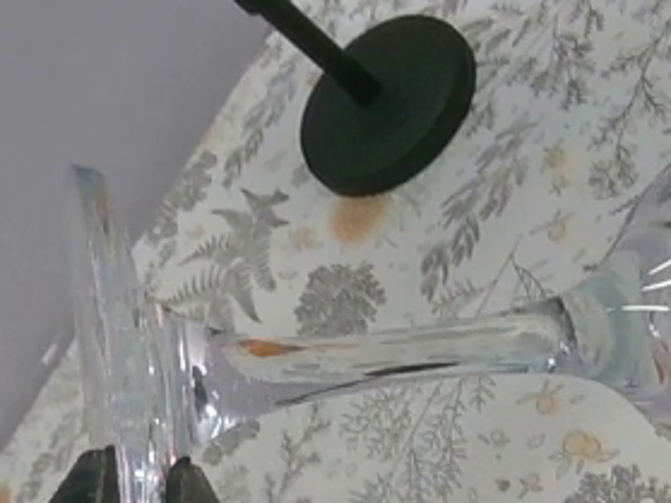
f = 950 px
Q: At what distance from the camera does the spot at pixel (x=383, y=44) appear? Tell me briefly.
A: Estimated at 60.0 centimetres.
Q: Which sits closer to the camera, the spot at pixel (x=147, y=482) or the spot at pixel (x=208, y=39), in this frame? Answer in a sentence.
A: That's the spot at pixel (x=147, y=482).
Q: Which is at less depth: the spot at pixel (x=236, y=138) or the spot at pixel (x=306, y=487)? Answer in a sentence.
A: It looks like the spot at pixel (x=306, y=487) is nearer.
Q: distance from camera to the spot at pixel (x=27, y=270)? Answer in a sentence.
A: I'd estimate 68.0 centimetres.
